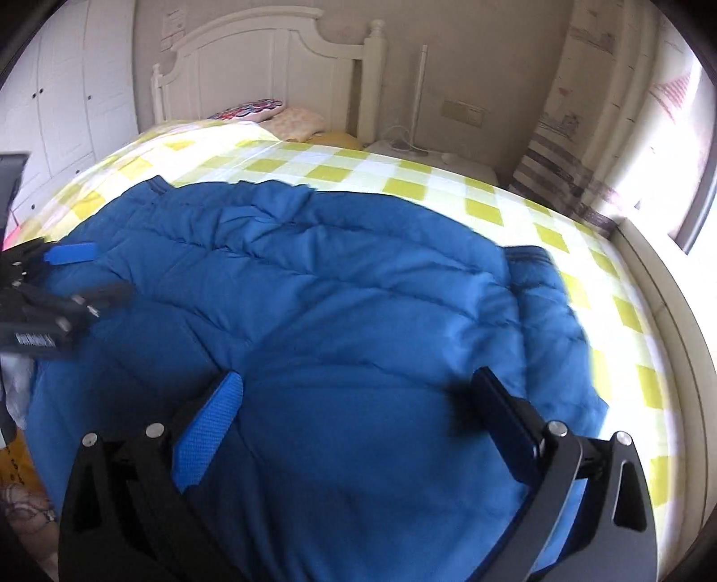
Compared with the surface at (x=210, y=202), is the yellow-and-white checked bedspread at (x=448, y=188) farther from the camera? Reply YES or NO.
YES

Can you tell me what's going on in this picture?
Robotic grippers are holding a blue quilted garment over a bed with a yellow-and-white checked cover in a bedroom.

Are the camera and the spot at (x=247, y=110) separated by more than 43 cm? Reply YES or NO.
YES

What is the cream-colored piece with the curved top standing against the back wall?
It is the headboard of a bed.

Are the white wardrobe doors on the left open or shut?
Shut

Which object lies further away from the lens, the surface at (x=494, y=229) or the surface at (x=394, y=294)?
Looking at the surface at (x=494, y=229) and the surface at (x=394, y=294), the one further back is the surface at (x=494, y=229).

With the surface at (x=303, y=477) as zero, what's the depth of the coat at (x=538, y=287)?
The camera's distance to the coat at (x=538, y=287) is greater than its distance to the surface at (x=303, y=477) by 8.6 cm.

